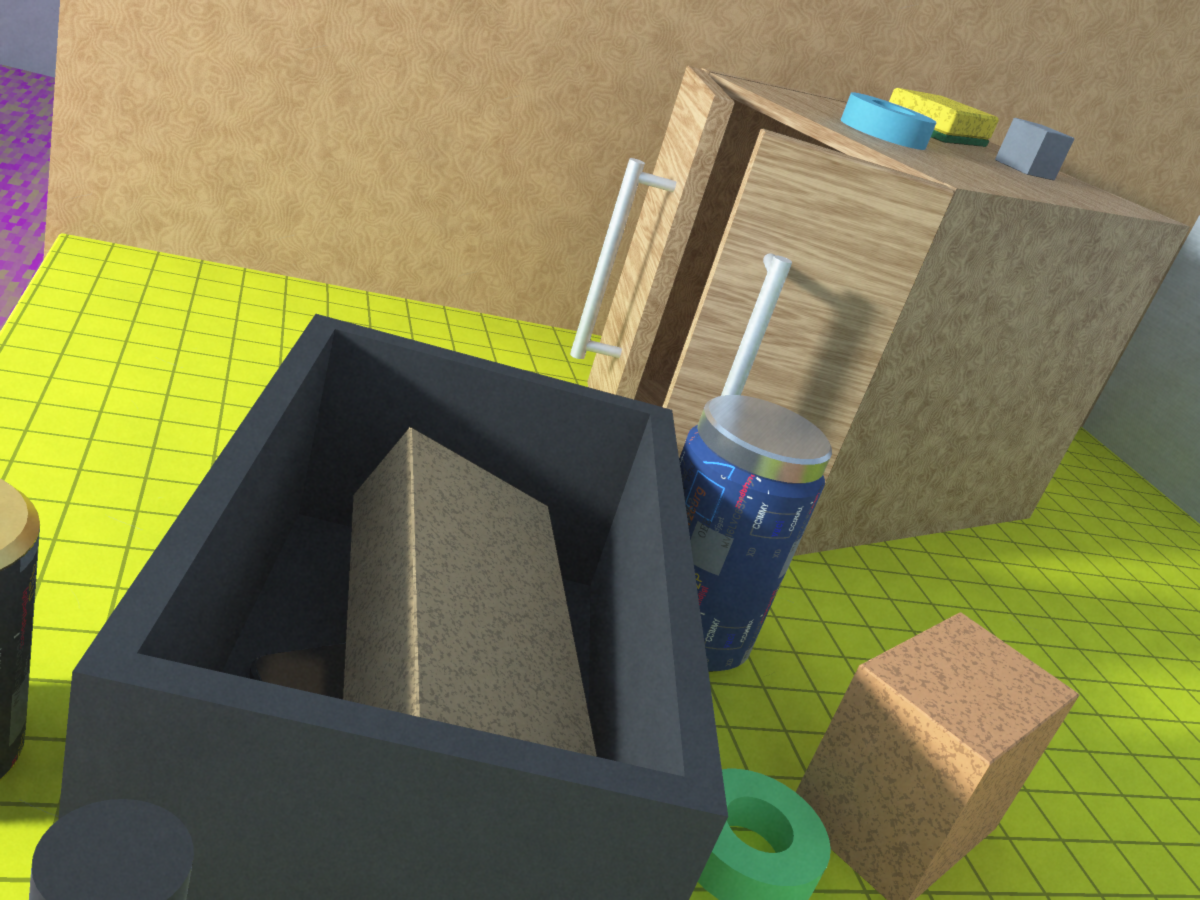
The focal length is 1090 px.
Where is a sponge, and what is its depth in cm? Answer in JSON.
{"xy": [949, 117], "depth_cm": 83.0}
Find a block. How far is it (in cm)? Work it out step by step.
Position in the image: (1034, 149)
Opposite edges: (1005, 136), (1062, 161)
Span in the image = sqrt((1062 - 1005)^2 + (161 - 136)^2) = 62 px
True span ≈ 4.6 cm
Depth = focal length * true span / span in the image = 1090 * 4.6 / 62 = 80.9 cm
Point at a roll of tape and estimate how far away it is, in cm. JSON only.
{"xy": [780, 830], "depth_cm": 49.9}
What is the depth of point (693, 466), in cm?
56.4
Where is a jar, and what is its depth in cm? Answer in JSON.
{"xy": [746, 513], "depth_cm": 55.2}
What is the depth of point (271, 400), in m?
0.485
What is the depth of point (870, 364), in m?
0.678
